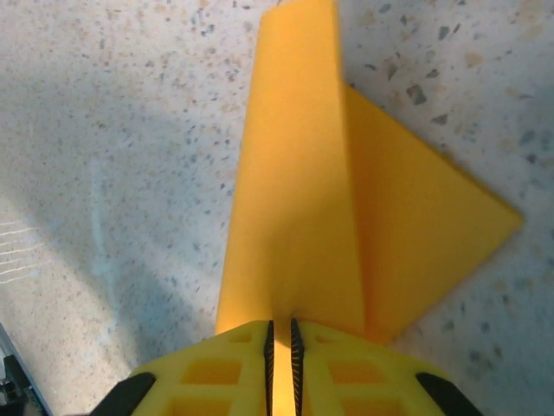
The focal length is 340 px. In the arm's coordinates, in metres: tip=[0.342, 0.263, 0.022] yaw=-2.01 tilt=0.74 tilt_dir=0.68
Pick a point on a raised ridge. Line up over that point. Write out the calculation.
Raised ridge: at (286, 315)
Where the gripper would land: (284, 336)
Error right in the image ≈ 0.001 m
Error up in the image ≈ 0.006 m
Image right, in the arm's axes = (cos(yaw), sin(yaw)) = (cos(-2.01), sin(-2.01)) = (-0.425, -0.905)
Image up, in the arm's axes = (-sin(yaw), cos(yaw)) = (0.905, -0.425)
Move = error right · image right + error up · image up = 0.001 · (-0.425, -0.905) + 0.006 · (0.905, -0.425) = (0.005, -0.003) m
Target = tip + move = (0.342, 0.263) + (0.005, -0.003) = (0.347, 0.260) m
Distance to move = √(0.005² + (-0.003)²) = 0.006 m
Already lined up (within 0.02 m)? 0.006 < 0.02, so yes
